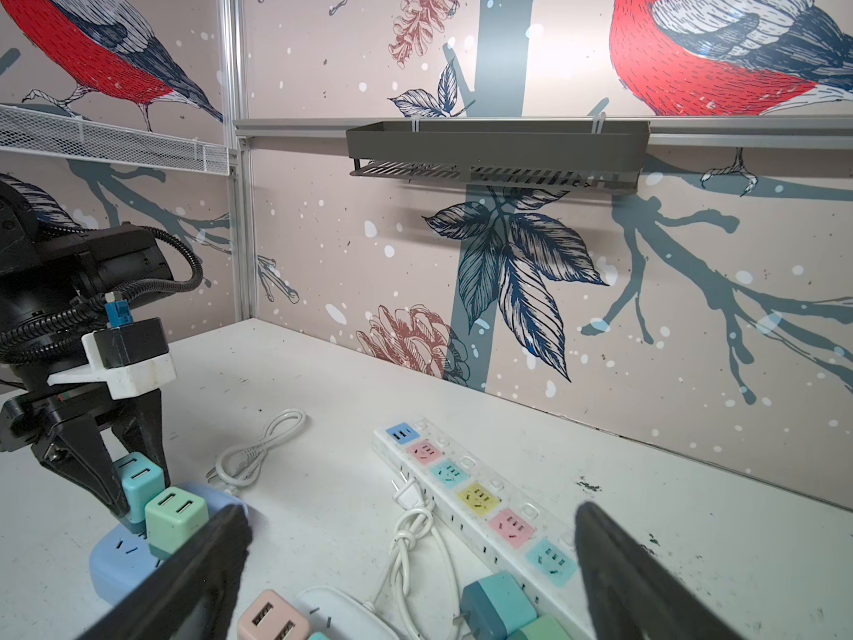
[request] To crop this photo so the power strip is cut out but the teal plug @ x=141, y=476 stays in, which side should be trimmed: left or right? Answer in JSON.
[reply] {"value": "right"}
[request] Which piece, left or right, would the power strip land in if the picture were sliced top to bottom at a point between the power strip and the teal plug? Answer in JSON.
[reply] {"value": "right"}
